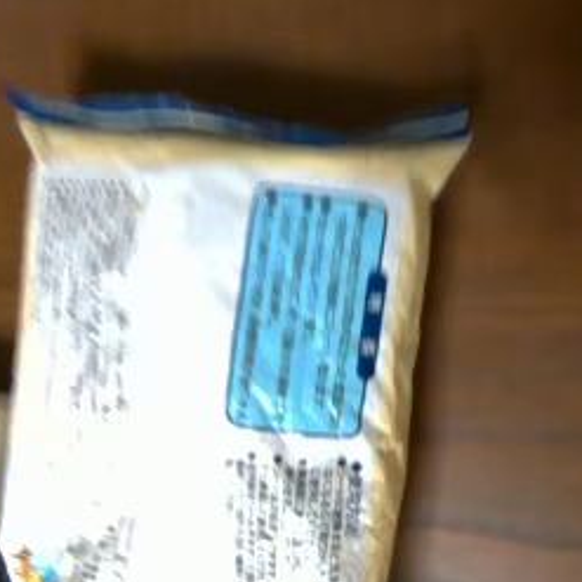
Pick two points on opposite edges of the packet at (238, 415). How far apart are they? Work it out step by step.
Actual size: about 10.9 cm
Endpoints: (14, 408), (405, 421)
Size in pixels = sqrt((405 - 14)^2 + (421 - 408)^2) = 391 px
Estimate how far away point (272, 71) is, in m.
0.24
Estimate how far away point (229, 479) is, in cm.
19.4
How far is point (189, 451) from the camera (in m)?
0.20
